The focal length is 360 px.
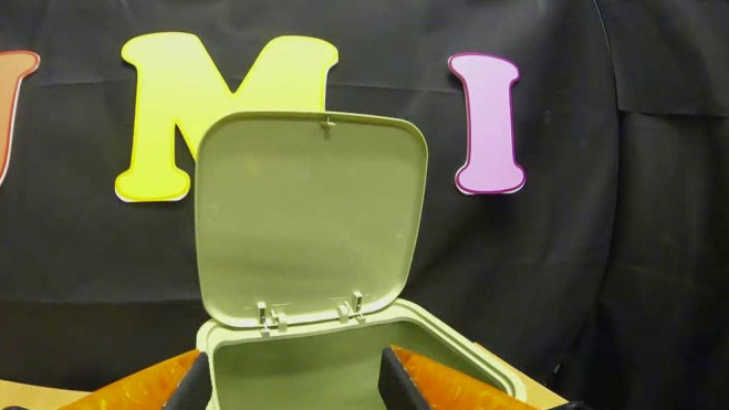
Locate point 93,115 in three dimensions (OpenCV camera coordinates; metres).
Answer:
(-0.366, -0.147, 0.369)

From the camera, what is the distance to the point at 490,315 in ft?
2.201

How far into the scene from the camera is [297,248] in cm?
26.4

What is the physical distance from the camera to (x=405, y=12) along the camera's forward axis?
589mm

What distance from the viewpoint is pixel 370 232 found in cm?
28.7

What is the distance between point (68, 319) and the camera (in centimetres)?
35.2

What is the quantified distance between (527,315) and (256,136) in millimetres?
719

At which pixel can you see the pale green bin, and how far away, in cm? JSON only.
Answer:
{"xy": [483, 363], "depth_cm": 22.4}

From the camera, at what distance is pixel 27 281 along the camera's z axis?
317 mm

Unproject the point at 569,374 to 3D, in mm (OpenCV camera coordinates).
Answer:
(595, 510, 756)

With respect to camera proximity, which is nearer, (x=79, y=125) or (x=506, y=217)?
(x=79, y=125)

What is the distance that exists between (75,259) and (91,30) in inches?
15.48

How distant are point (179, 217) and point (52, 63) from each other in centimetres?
34.1

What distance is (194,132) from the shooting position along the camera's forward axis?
45.0 centimetres

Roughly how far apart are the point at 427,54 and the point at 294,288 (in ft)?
1.772

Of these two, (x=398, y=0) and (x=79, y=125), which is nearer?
(x=79, y=125)

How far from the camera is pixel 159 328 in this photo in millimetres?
429

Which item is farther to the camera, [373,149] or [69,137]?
[69,137]
